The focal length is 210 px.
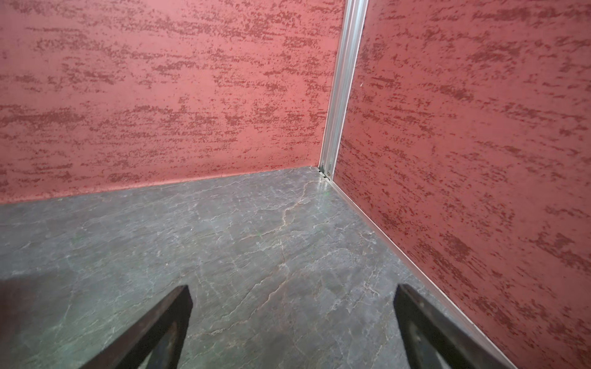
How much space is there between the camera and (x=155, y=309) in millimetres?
78

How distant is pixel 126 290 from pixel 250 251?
0.489ft

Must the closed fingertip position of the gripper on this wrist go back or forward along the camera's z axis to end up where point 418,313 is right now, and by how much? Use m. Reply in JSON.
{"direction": "back", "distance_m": 0.018}

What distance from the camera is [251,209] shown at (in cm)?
38.1

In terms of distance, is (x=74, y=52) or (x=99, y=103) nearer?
(x=74, y=52)

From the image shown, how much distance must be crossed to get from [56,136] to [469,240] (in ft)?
2.171

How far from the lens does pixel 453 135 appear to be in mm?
294

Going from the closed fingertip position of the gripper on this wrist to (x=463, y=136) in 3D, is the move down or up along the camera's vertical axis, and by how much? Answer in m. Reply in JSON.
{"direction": "up", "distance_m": 0.107}

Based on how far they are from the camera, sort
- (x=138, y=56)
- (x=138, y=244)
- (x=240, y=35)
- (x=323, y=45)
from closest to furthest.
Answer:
1. (x=138, y=244)
2. (x=138, y=56)
3. (x=240, y=35)
4. (x=323, y=45)

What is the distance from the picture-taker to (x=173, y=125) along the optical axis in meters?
0.400

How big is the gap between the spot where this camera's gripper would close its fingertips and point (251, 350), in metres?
0.161

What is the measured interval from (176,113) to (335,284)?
39.0 cm

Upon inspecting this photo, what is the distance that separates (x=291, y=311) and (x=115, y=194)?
0.370m

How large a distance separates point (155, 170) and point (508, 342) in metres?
0.622

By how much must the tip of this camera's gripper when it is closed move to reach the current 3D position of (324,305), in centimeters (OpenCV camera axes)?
(4.0, 9.0, 15.5)

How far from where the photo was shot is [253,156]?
497 mm

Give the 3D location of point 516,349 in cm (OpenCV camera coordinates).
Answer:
(28.1, 19.7, 25.8)

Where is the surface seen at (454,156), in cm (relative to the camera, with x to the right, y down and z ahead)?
(23.4, -3.3, 29.6)

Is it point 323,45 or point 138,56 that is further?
point 323,45

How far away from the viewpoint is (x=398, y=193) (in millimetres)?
395

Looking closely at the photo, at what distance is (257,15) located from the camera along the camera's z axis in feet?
1.220

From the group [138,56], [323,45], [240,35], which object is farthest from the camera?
[323,45]

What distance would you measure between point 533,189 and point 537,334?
159 mm

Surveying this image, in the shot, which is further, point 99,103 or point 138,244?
point 99,103

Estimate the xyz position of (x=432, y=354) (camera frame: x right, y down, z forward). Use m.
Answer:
(0.054, 0.061, 0.078)

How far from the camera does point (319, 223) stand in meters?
0.368

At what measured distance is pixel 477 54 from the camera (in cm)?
25.9
